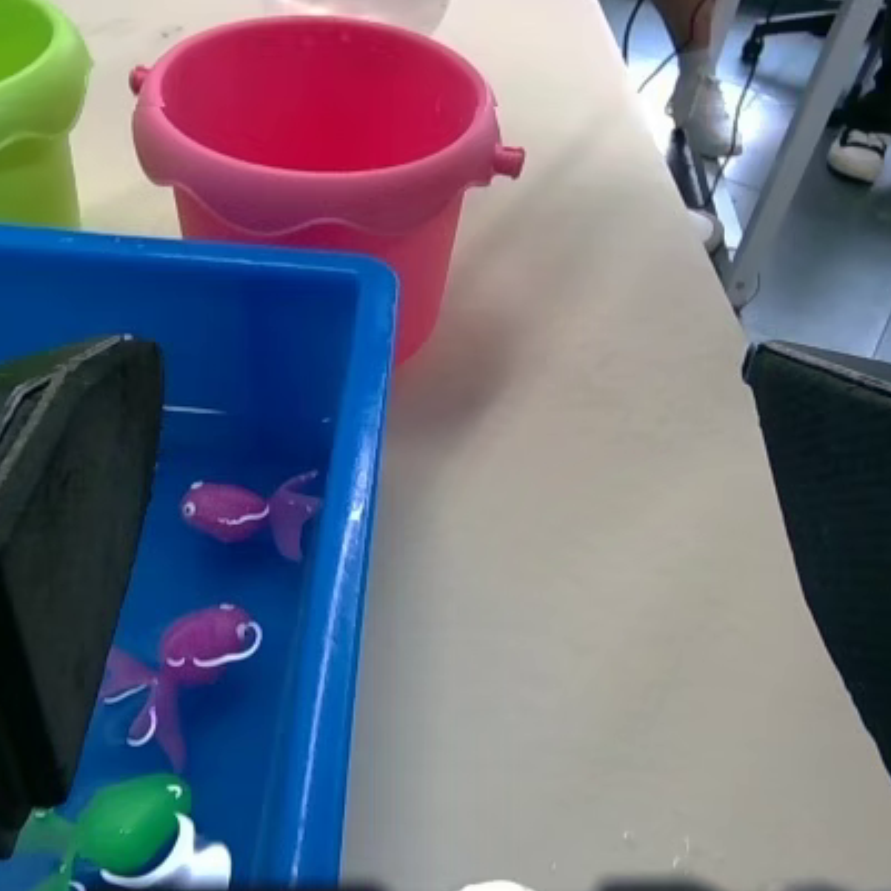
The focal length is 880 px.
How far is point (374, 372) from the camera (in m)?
0.207
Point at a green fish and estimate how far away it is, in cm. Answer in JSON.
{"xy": [125, 825], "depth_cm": 16.9}
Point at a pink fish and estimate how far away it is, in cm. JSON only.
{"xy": [223, 512], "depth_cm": 23.5}
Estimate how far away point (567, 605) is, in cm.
25.3
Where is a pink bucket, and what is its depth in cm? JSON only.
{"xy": [323, 134], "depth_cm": 33.5}
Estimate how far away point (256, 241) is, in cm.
25.8
